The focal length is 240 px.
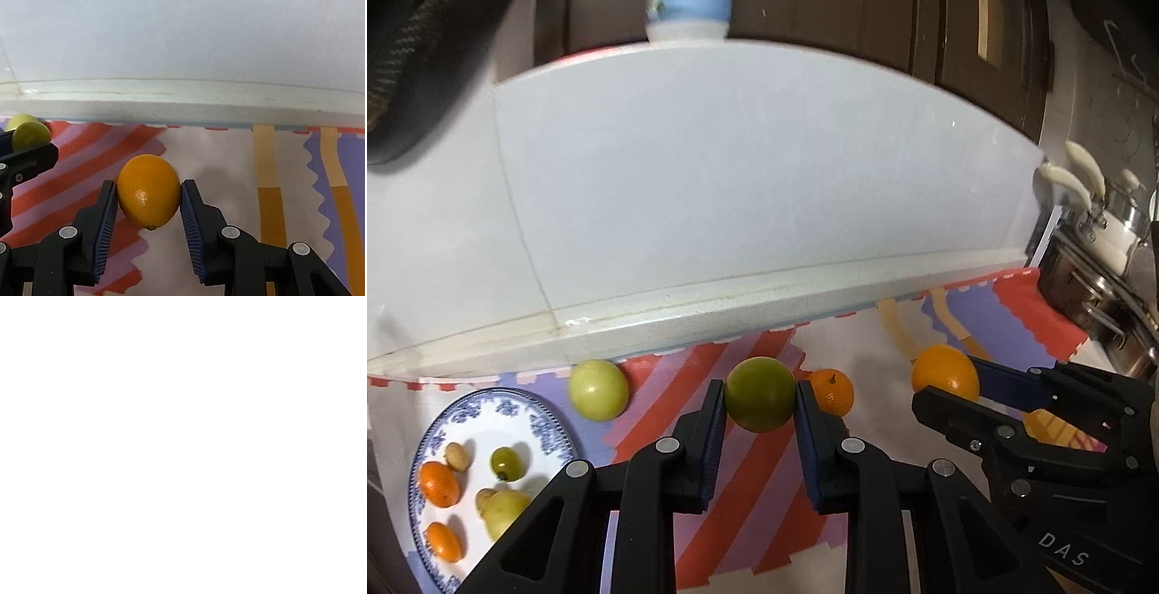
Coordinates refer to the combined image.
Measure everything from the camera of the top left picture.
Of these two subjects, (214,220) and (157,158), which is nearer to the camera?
(214,220)

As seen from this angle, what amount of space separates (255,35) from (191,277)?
0.219 m

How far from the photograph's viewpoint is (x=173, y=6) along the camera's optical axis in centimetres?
19.2

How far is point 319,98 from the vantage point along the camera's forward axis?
0.245m

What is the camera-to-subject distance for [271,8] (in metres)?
0.183

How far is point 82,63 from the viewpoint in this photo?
0.243 meters

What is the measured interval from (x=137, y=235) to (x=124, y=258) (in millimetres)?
23

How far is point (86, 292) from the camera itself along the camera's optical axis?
0.160 meters

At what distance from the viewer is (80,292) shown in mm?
159

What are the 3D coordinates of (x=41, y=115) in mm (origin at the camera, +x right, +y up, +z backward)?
(-190, 42, -286)

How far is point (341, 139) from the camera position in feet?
0.825

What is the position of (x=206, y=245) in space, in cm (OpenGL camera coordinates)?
(0.9, -3.3, -7.8)

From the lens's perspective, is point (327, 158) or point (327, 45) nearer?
point (327, 45)

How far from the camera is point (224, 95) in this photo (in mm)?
255

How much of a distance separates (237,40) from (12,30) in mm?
255

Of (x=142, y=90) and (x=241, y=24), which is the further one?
(x=142, y=90)

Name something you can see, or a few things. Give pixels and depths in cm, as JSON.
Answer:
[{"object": "smooth orange fruit", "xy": [148, 196], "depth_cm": 10.9}]

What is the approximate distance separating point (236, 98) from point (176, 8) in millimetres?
112
